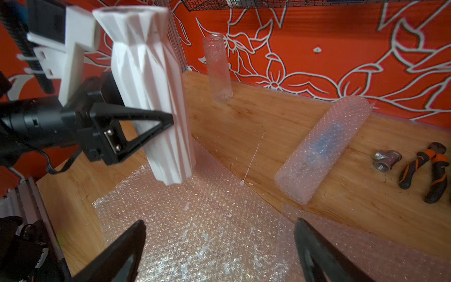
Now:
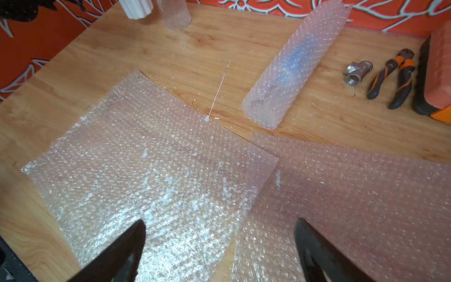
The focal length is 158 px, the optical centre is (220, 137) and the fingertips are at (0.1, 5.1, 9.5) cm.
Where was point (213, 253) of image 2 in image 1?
out of view
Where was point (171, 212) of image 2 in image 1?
[205, 270]
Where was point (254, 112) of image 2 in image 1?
[285, 184]
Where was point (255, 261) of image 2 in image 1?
out of view
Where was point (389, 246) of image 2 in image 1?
out of view
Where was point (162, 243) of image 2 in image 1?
out of view
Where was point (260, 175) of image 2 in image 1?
[291, 250]
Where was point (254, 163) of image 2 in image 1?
[284, 236]
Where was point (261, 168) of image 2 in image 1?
[292, 242]
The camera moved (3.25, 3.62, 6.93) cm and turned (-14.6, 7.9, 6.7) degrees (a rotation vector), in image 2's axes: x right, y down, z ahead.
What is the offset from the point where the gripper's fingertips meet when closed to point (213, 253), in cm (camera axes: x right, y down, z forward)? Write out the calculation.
Match in image 1: out of view, so can't triangulate
Depth ≈ 22.9 cm
Right of the camera ≈ -1.0 cm
Down from the camera ≈ 15.7 cm
From the fingertips = (right, down, depth) - fingertips = (-1.0, 15.7, 22.9) - (0.1, 5.1, 9.5) = (-1.1, 10.6, 13.4) cm
If I closed now, would that point be between the fingertips? no
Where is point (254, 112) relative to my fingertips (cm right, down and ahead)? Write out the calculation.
Match in image 1: (285, 184)
Lens distortion: small, but non-square pixels can throw off triangulation
Depth ≈ 29.5 cm
Right of the camera ≈ 6.2 cm
Down from the camera ≈ -4.4 cm
From the fingertips = (right, down, depth) - fingertips = (6.2, -4.4, 29.5) - (0.1, 5.1, 9.5) = (6.1, -9.5, 20.0) cm
If I closed now, would that point be between the fingertips? no
